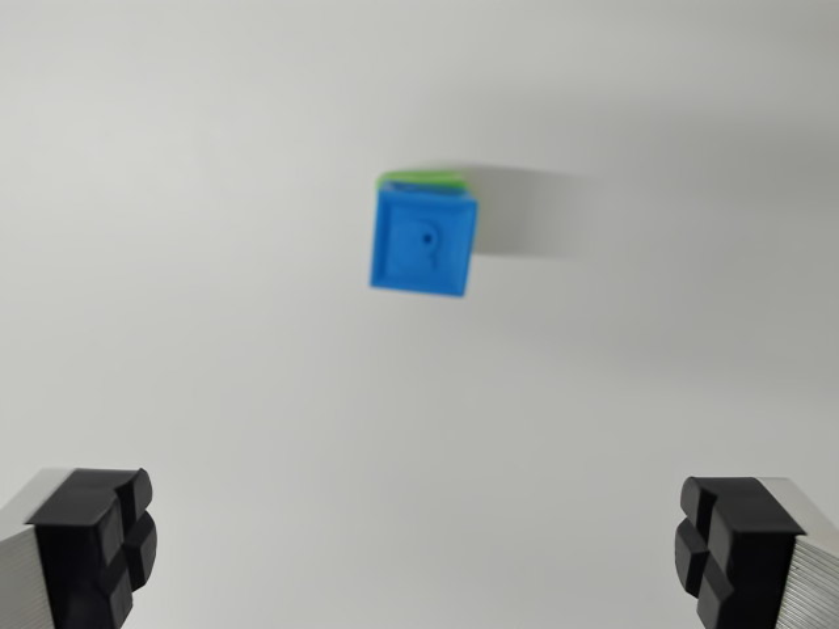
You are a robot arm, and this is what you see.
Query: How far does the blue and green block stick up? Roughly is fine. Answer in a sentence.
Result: It's 103 mm tall.
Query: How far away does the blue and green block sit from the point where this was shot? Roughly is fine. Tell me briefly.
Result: Estimated at 356 mm.
